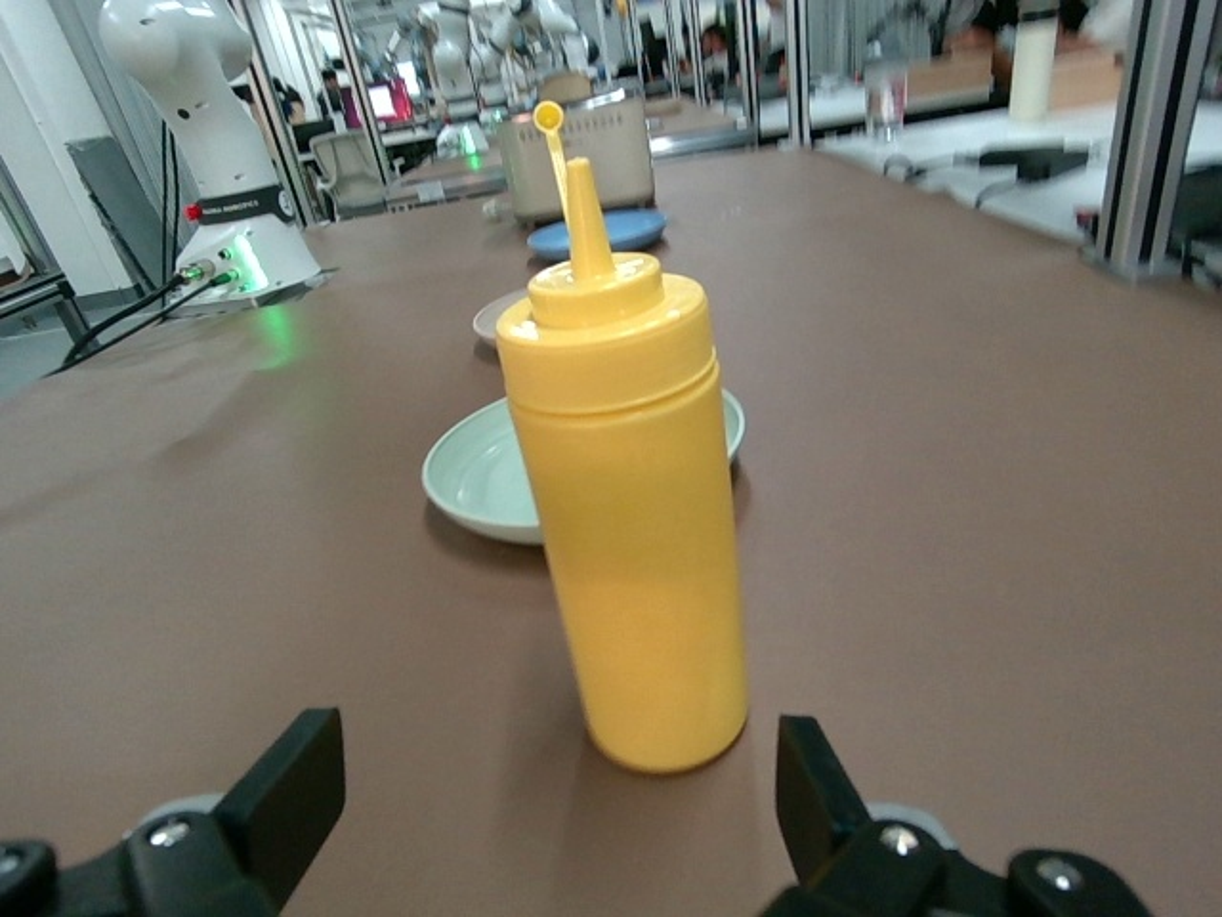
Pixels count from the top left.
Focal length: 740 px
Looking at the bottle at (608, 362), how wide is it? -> 2.2 inches
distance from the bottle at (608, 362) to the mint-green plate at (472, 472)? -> 12.0 inches
